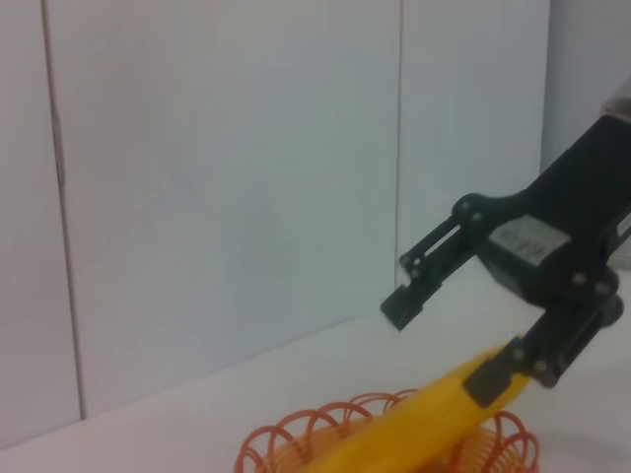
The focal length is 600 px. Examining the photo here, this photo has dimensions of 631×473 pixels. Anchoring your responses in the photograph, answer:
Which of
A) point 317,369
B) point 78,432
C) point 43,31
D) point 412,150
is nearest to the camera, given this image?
point 43,31

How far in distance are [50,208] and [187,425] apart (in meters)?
0.19

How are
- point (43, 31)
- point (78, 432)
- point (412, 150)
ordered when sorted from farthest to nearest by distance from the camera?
1. point (412, 150)
2. point (78, 432)
3. point (43, 31)

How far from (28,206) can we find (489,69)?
613 mm

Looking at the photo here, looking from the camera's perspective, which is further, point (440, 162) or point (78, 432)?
point (440, 162)

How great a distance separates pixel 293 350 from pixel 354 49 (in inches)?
12.14

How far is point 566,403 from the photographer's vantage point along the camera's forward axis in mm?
483

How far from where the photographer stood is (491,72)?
80.4 centimetres

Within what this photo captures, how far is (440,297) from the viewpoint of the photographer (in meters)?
0.76

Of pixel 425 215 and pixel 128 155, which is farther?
pixel 425 215

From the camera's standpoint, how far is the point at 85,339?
453mm

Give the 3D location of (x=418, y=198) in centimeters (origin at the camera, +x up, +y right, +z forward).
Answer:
(5.0, 13.4, 73.2)

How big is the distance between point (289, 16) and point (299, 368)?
0.32 m

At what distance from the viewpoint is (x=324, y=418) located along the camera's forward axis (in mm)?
372

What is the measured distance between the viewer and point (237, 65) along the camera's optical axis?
51.0 centimetres

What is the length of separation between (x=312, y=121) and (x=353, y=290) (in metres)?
0.20

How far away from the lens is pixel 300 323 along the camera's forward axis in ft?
2.03

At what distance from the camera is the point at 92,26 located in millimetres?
419

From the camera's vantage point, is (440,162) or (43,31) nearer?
(43,31)

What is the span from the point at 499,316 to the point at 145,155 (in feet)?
1.43

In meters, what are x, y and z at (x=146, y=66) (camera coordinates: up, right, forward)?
(0.129, -0.121, 0.452)

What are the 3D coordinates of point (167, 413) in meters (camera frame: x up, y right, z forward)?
(-0.137, -0.111, 0.475)

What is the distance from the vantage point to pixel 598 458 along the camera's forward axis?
40.7 cm
